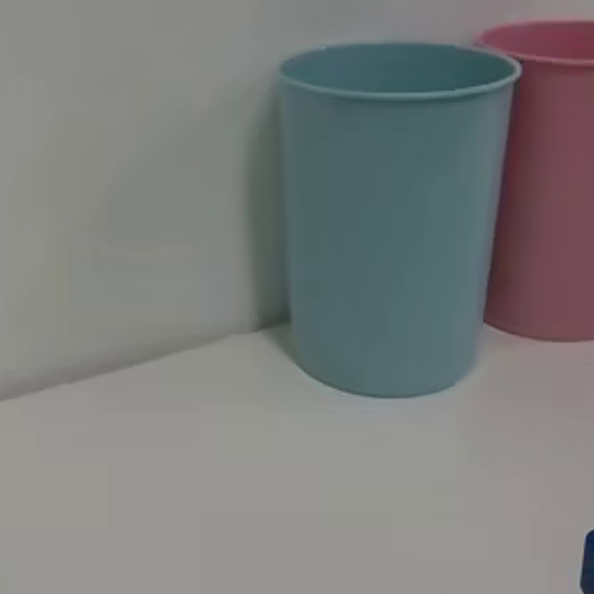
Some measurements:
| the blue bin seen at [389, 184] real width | 15 centimeters |
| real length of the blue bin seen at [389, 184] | 26 centimeters |
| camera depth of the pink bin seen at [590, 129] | 55 centimeters |
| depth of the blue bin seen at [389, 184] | 50 centimeters |
